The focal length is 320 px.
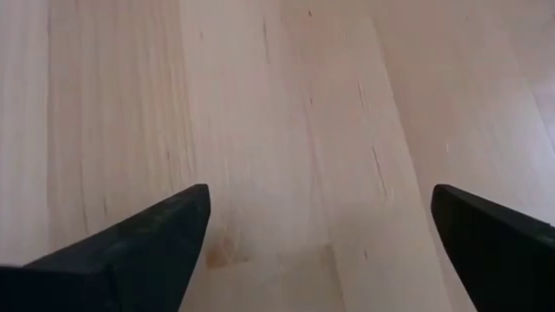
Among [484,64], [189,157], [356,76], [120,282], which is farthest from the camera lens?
[484,64]

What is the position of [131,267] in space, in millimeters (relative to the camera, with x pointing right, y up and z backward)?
(-29, -22, -66)

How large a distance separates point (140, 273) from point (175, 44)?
0.308ft

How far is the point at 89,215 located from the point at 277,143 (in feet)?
0.23

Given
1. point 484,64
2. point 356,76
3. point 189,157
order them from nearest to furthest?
point 189,157
point 356,76
point 484,64

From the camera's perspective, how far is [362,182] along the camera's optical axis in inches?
5.34

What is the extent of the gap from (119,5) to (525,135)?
20.6cm

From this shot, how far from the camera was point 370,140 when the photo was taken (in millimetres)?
142

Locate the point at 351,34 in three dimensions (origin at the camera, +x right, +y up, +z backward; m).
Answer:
(0.036, 0.059, -0.155)

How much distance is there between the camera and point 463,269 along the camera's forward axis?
0.300 feet

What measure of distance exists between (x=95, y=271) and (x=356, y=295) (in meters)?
0.10

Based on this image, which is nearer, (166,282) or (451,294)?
(166,282)

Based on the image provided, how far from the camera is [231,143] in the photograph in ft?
0.41

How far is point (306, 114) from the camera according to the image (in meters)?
0.14

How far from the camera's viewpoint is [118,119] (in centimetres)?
11.8

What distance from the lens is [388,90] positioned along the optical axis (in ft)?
0.50

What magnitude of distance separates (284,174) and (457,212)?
6.2cm

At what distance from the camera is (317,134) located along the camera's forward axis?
13.6 cm

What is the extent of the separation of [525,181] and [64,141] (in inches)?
8.06

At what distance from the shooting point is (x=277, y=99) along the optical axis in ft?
0.45

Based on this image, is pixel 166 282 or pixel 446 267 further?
pixel 446 267

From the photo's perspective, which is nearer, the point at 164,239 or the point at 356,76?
the point at 164,239

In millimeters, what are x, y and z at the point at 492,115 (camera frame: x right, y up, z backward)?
(114, 22, -165)
